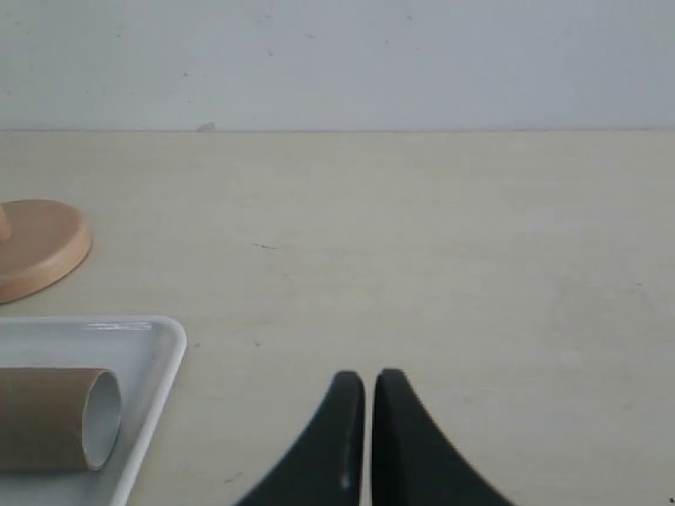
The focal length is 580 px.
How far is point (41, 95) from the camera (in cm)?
66.6
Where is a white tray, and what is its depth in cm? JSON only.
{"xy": [152, 363], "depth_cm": 37.3}
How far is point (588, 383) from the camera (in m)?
0.355
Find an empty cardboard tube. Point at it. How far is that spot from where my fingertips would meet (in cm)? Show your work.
Where the fingertips would meet: pixel (371, 412), depth ≈ 12.0 cm
Empty cardboard tube: pixel (48, 420), depth ≈ 28.5 cm
Ahead = object depth − fingertip depth = 28.5 − 12.0 = 16.5 cm
Right of the fingertips ≈ -15.8 cm
Down from the fingertips ≈ 4.7 cm
Straight-line distance = √(ahead² + right² + down²) = √(16.5² + (-15.8)² + 4.7²) = 23.3 cm
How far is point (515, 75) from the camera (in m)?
0.631
